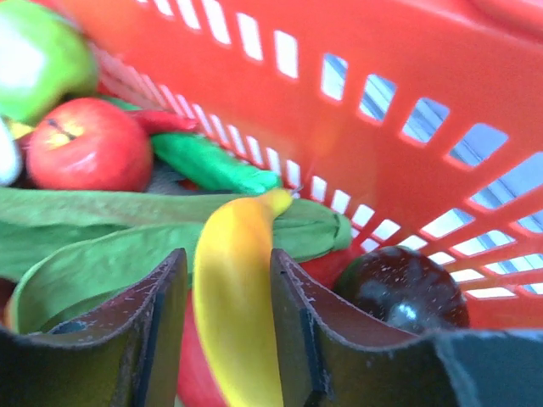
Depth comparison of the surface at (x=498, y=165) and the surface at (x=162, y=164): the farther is the surface at (x=162, y=164).
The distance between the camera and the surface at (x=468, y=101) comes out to 3.8 inches.
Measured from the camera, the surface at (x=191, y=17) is 5.6 inches away.
